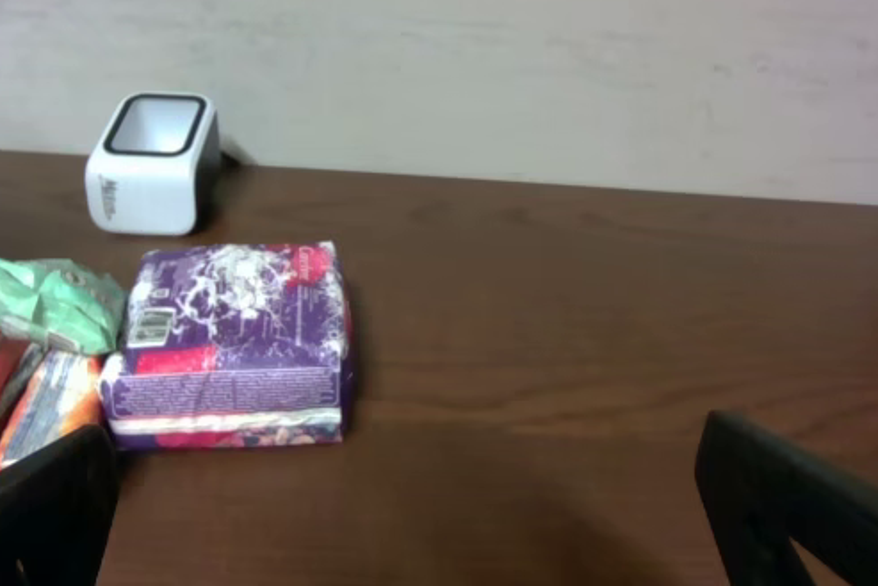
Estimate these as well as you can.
Q: From the white barcode scanner at (154, 161) to the purple snack pack at (225, 378): what is the 3D move in camera-relative left/right, up/down and forward/back? Answer in centimeters. Roughly is fine. Use signs: + is right and up and forward. Answer in JSON.
A: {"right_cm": 11, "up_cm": -13, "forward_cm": -18}
Q: Would the purple snack pack be narrow enough for fingers opened to 20 cm? Answer in JSON.
A: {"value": true}
